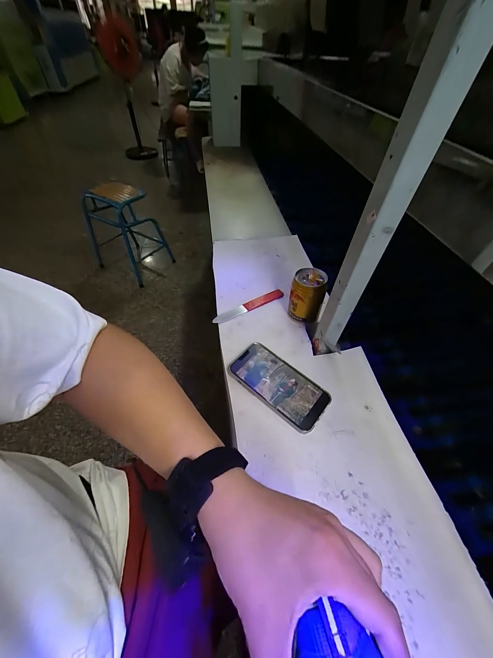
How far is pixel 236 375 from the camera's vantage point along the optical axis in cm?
41.4

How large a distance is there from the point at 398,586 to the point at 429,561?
4.7 cm

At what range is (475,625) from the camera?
254 millimetres

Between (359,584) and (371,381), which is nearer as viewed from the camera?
(359,584)

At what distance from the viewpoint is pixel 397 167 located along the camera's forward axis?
0.750 ft

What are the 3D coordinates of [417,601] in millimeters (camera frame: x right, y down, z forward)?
(180, 287, 265)

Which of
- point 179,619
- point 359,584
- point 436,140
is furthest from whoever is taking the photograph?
point 179,619

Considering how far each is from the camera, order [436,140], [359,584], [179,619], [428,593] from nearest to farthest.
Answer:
[359,584] → [436,140] → [428,593] → [179,619]

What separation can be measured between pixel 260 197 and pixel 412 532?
49.69 inches

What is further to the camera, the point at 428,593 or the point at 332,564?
the point at 428,593

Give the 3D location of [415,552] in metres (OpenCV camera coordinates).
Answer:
(0.195, 0.256, 0.289)

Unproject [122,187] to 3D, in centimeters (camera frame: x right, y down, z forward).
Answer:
(-68.0, -77.4, 137.9)

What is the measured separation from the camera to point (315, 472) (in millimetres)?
335

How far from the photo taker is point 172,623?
1.062ft

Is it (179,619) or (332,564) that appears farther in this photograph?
(179,619)

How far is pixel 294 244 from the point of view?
65.8 cm

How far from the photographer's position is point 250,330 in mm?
486

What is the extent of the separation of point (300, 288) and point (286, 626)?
39.9cm

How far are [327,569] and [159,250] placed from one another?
1.77m

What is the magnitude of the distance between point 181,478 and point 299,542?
0.314 ft

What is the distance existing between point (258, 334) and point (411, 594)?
37.6 centimetres

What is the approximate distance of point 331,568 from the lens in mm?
151

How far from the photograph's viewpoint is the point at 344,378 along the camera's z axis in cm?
42.4
